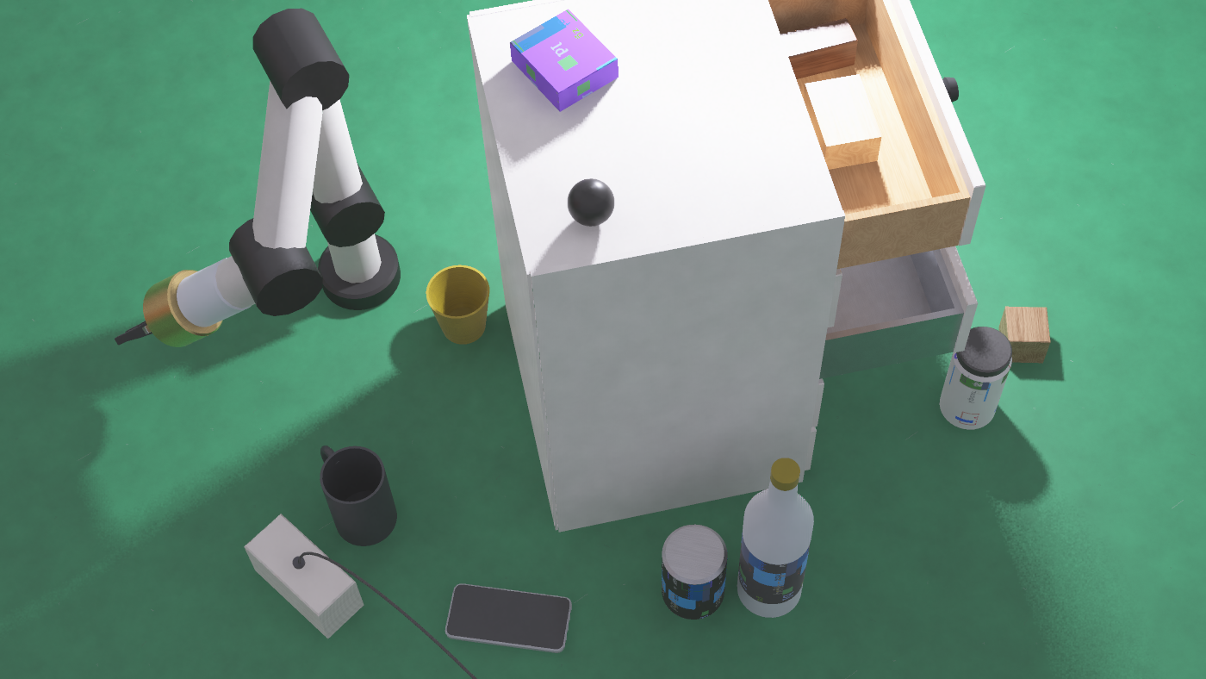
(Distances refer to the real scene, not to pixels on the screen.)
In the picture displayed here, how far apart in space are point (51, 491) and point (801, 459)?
92.1 cm

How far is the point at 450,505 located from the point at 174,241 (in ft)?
1.826

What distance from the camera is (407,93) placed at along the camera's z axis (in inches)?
97.29

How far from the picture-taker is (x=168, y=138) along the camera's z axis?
8.004ft

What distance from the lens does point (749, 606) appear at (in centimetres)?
204.1

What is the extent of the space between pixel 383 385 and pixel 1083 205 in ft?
3.148

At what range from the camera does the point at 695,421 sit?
194.6 cm

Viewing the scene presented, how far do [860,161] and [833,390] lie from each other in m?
0.454

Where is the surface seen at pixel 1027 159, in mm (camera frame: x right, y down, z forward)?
(578, -245, 2383)

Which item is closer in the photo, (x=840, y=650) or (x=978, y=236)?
(x=840, y=650)

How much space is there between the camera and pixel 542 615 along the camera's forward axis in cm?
204.4

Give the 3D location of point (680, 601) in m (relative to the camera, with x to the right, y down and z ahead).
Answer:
(0.088, 0.300, 2.004)

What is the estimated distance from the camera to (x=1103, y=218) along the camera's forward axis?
232.9cm

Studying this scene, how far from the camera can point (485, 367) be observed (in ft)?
7.324

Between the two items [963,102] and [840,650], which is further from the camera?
[963,102]

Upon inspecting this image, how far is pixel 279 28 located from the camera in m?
1.909

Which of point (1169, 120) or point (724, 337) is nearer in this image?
point (724, 337)

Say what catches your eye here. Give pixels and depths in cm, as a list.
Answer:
- ball (590, 202): 162.7 cm
- bottle (775, 544): 188.1 cm
